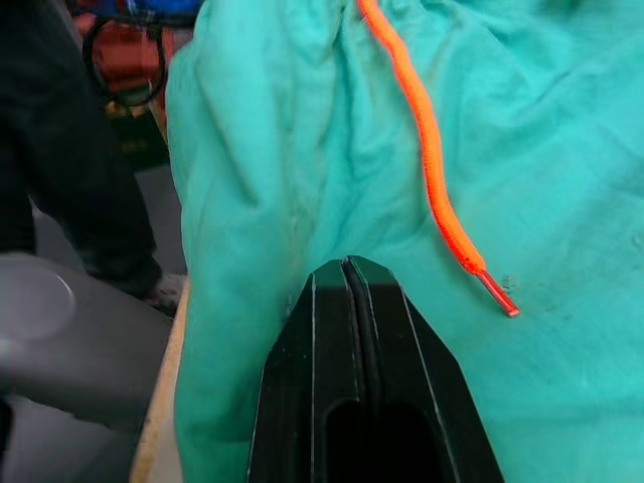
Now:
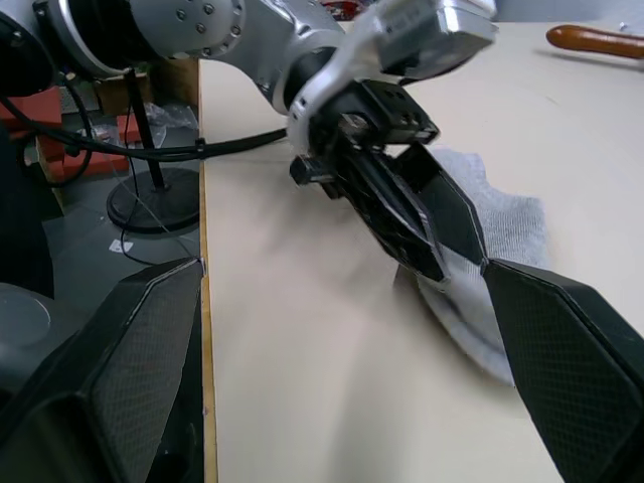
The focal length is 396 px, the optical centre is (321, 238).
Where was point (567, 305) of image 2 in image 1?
on the gripper
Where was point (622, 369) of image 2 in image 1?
on the gripper
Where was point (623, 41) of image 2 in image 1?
out of view
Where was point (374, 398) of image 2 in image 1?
out of view
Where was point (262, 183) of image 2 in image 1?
hidden
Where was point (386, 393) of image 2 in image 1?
out of view
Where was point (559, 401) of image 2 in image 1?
on the gripper
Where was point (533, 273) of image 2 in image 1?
on the gripper
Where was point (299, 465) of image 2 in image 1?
out of view
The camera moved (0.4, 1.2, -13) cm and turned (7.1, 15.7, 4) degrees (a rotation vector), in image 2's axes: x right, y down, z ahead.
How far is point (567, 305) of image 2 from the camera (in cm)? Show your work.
Same point in image 1: it moves with the camera, so can't triangulate
Depth by eye ≈ 7.0 cm
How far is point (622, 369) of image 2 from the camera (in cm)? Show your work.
Same point in image 1: it moves with the camera, so can't triangulate
Depth by eye ≈ 5.8 cm
